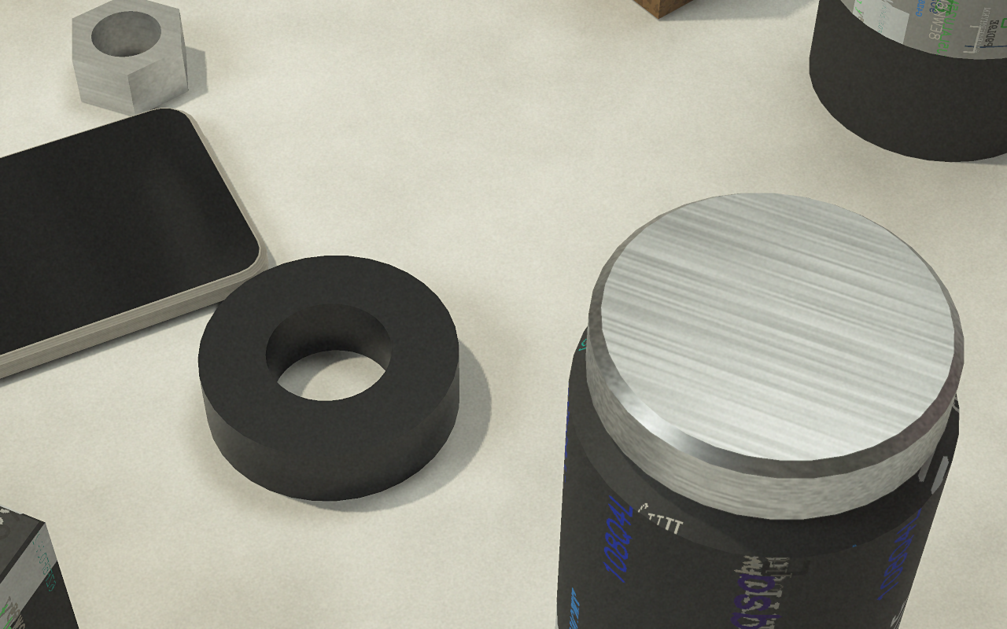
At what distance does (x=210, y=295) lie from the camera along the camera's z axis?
502 millimetres

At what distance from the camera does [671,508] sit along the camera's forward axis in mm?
300

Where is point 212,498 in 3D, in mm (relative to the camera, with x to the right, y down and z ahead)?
(-73, 46, 465)

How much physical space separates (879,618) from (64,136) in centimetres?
31.5

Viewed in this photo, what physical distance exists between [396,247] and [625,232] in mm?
65

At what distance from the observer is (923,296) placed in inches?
12.07

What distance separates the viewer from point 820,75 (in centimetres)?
55.8

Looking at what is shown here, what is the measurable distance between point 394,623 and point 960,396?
0.162 m

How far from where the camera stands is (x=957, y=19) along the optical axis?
50.5 cm

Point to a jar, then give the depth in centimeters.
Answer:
[756, 422], 28.9 centimeters

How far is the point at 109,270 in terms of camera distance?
1.652 feet

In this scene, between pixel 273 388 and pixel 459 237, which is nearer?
pixel 273 388

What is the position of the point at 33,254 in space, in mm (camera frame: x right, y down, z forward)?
(-128, -16, 507)

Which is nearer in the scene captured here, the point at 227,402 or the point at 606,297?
the point at 606,297

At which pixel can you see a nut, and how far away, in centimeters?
(134, 73), 54.3 centimeters

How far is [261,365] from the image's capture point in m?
0.468

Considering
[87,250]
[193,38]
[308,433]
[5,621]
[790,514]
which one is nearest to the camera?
[790,514]

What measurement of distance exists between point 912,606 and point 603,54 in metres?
0.209

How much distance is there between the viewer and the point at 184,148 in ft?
1.753
